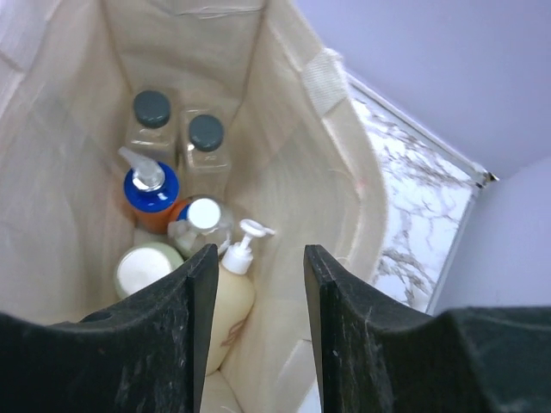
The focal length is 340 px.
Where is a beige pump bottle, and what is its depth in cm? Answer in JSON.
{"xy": [236, 288], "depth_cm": 37.0}
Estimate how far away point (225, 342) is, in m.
0.380
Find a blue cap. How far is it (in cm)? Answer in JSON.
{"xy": [151, 105], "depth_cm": 32.6}
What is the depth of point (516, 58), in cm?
46.4
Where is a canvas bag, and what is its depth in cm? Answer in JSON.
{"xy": [77, 56], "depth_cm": 26.4}
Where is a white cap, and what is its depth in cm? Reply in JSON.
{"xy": [238, 258], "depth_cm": 37.0}
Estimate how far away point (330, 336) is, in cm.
8.7
